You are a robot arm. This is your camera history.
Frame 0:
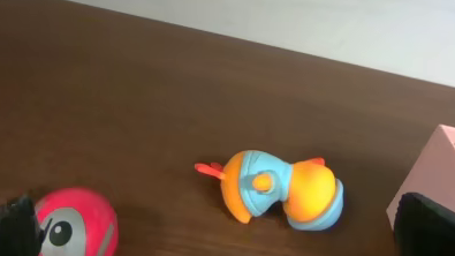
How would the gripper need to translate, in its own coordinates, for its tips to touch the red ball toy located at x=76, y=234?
Left: 0.081 m / down: 0.097 m / forward: 0.080 m

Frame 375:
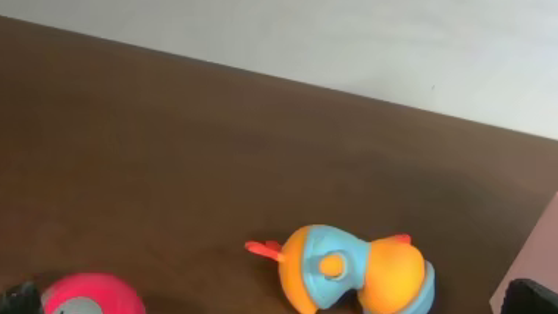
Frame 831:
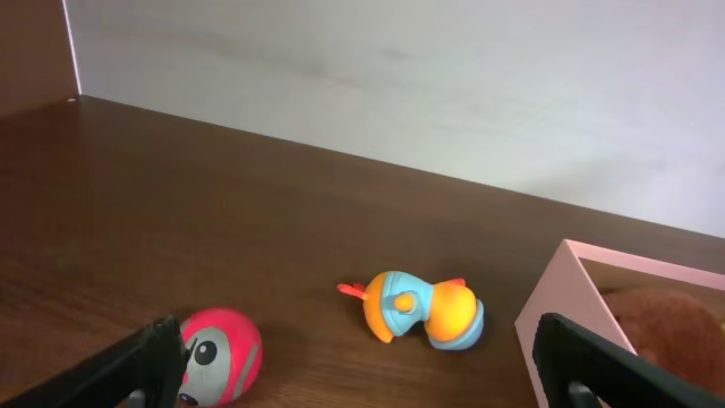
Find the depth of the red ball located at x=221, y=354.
0.210 m

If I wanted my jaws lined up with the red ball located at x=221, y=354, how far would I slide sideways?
Left: 0.081 m

